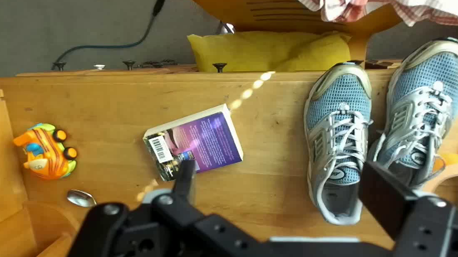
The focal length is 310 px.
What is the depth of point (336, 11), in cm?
46.1
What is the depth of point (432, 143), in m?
0.42
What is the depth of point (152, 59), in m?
1.35
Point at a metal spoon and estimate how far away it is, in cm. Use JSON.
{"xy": [81, 198], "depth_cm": 68.7}
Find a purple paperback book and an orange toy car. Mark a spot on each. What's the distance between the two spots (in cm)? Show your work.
Purple paperback book: at (204, 140), depth ≈ 56.4 cm
Orange toy car: at (48, 152), depth ≈ 62.6 cm
Gap in the image plane ≈ 32.3 cm
Depth gap = 62.6 − 56.4 = 6.2 cm
Total distance = √(gap in the image plane² + depth gap²) = √(32.3² + 6.2²) = 32.9 cm
